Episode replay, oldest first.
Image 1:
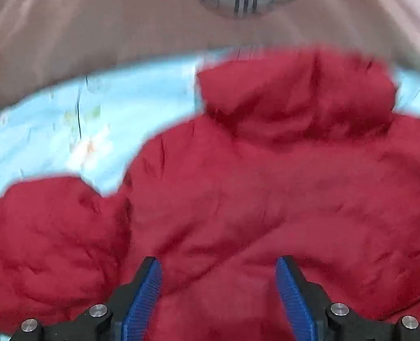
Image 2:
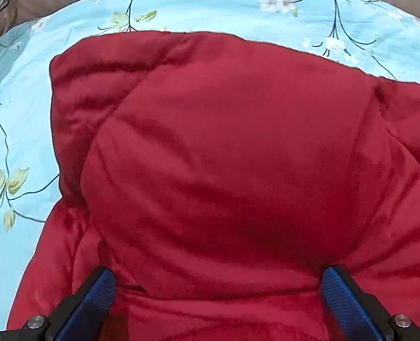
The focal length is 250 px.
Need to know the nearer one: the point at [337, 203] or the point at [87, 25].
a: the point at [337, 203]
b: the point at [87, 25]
a: the point at [337, 203]
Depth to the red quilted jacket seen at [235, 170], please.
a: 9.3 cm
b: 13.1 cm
a: 9.3 cm
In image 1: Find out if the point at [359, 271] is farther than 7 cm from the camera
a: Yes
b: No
a: Yes
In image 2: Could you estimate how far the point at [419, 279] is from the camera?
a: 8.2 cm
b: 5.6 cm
a: 8.2 cm
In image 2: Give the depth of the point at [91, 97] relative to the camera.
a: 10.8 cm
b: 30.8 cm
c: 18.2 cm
a: 10.8 cm
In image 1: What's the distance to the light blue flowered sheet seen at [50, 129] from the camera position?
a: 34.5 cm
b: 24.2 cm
a: 34.5 cm
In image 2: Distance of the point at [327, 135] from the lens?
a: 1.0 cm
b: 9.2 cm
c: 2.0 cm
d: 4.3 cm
b: 9.2 cm
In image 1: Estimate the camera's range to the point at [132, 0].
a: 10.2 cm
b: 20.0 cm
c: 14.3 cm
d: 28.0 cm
d: 28.0 cm
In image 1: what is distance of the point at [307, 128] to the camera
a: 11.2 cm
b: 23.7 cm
b: 23.7 cm
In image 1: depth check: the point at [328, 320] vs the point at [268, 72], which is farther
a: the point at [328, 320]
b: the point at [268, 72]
b: the point at [268, 72]
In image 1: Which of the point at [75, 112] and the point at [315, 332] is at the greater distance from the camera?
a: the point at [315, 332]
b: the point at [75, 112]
b: the point at [75, 112]
